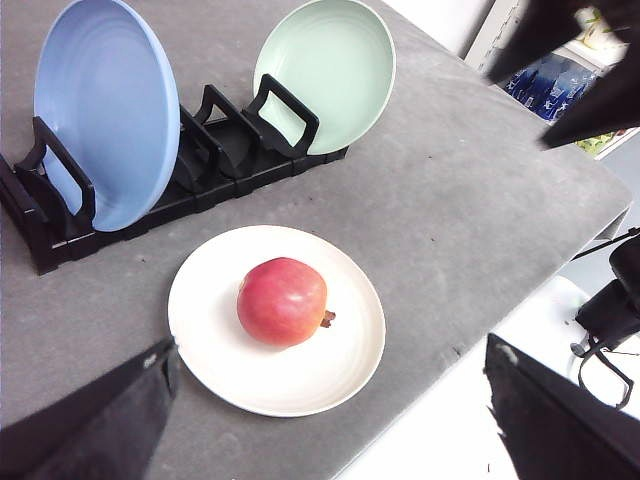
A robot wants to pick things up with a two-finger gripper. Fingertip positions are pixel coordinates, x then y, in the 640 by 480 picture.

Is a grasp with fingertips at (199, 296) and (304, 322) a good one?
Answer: No

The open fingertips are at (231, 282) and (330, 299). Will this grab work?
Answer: Yes

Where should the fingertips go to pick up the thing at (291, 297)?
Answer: [[232, 283], [329, 322]]

